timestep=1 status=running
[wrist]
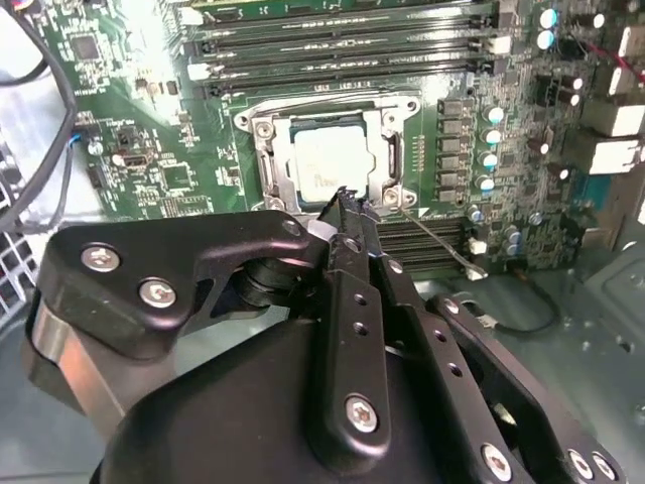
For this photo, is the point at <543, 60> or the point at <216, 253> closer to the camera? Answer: the point at <216, 253>
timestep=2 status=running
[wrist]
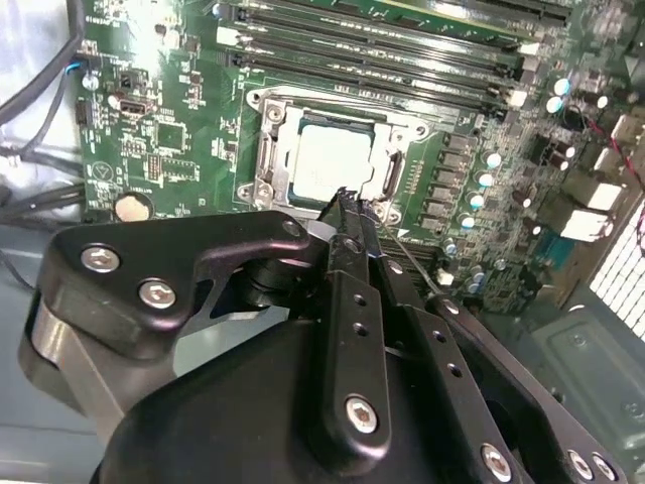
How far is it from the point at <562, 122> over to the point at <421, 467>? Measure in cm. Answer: 22.4 centimetres
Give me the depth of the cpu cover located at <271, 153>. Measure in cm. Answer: 22.6 centimetres
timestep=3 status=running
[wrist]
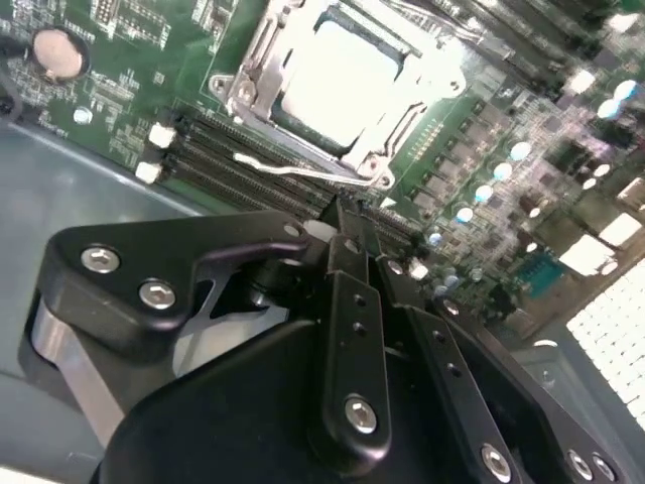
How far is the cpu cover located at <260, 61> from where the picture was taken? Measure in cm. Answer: 17.4 centimetres
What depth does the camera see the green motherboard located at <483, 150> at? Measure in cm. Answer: 20.0 centimetres
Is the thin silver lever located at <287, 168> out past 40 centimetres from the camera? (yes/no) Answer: no
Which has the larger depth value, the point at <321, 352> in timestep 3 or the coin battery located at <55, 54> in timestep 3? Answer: the coin battery located at <55, 54> in timestep 3
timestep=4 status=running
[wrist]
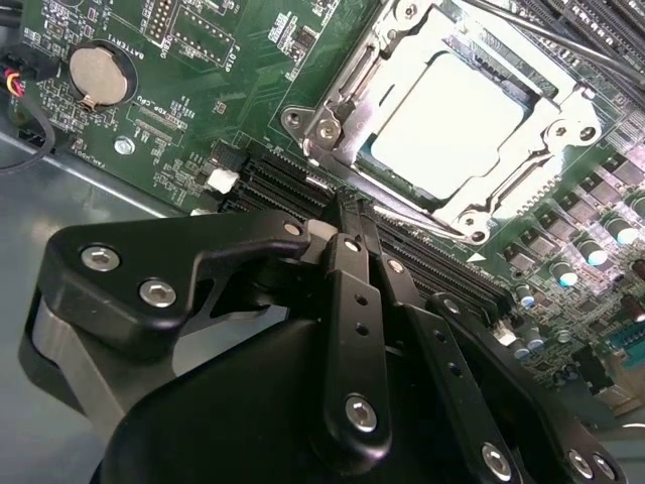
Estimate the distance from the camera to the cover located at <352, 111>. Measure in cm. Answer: 14.1 centimetres
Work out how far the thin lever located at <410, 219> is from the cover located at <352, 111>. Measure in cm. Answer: 5.5 centimetres
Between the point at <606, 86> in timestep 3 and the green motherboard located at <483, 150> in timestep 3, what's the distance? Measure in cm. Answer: 5.9 centimetres
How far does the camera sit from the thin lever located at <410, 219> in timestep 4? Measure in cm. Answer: 17.1 centimetres
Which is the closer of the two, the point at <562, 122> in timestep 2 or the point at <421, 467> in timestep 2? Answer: the point at <421, 467> in timestep 2
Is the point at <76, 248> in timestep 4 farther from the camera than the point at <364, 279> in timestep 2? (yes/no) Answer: no
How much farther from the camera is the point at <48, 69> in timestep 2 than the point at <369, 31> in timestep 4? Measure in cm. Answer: 5.0 centimetres
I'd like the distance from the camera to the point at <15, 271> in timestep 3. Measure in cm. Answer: 25.0 centimetres
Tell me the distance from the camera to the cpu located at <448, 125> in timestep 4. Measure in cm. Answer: 14.0 centimetres
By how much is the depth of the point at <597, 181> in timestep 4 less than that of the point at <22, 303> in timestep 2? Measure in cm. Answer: 6.6 centimetres
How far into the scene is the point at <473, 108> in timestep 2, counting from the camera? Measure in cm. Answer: 21.9 centimetres
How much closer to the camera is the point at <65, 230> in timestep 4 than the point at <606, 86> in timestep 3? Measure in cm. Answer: 11.0 centimetres
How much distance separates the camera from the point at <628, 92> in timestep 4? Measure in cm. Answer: 13.6 centimetres
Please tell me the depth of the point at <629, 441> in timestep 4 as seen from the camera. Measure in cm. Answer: 17.7 centimetres
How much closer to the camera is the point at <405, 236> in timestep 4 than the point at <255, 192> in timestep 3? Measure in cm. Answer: 3.7 centimetres
